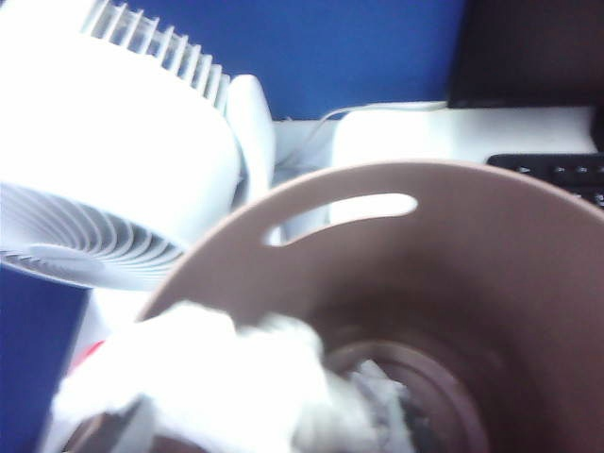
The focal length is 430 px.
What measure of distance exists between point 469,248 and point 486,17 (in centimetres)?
14.3

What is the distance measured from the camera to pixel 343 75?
45.5cm

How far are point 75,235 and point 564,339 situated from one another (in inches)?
10.80

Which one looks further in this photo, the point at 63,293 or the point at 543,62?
the point at 63,293

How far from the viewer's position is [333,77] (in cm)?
46.1

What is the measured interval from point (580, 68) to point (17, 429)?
524mm

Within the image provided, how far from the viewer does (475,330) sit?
24.2 centimetres

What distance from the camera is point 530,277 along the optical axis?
18.8cm

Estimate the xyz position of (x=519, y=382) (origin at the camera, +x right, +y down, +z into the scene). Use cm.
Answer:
(11.0, 8.1, 22.6)

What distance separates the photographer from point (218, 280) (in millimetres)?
187

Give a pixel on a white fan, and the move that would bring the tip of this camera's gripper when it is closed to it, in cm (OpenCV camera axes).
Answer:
(105, 160), offset (-10.3, -7.5, 14.2)

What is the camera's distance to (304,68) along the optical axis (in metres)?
0.451

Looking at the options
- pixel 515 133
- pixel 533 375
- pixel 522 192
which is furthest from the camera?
pixel 515 133

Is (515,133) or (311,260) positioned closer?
(311,260)

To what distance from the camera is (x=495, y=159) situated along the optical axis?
41.7 cm

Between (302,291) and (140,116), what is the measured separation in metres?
0.141

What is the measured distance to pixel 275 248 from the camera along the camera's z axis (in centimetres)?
20.1

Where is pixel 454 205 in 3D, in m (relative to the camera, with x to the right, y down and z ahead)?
(0.062, -0.010, 0.185)
